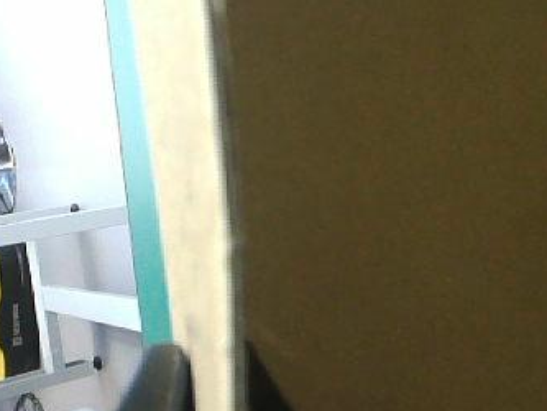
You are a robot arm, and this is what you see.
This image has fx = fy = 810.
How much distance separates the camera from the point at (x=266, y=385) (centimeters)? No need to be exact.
10

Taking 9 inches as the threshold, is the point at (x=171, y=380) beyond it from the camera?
Nope.

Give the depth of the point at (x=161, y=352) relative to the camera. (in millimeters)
113

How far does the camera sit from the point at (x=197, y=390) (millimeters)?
101

